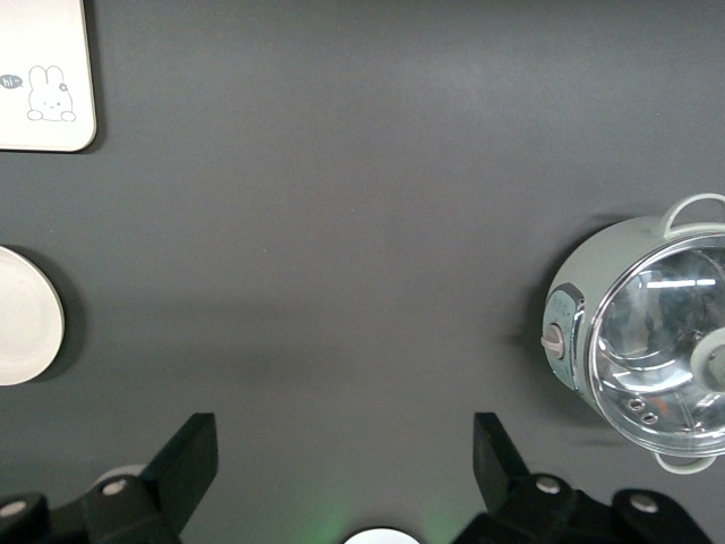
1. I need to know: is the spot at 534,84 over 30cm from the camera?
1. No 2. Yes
2. Yes
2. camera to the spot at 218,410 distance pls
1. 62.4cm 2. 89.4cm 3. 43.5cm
1. 62.4cm
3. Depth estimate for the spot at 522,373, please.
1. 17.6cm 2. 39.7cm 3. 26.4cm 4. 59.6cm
4. 59.6cm
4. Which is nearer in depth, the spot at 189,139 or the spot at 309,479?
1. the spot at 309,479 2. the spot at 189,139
2. the spot at 189,139
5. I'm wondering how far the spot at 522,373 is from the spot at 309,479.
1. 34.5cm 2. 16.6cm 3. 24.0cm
1. 34.5cm
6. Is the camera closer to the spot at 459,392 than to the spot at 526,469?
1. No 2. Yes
1. No
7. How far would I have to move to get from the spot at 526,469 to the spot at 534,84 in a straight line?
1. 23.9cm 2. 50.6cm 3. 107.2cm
2. 50.6cm
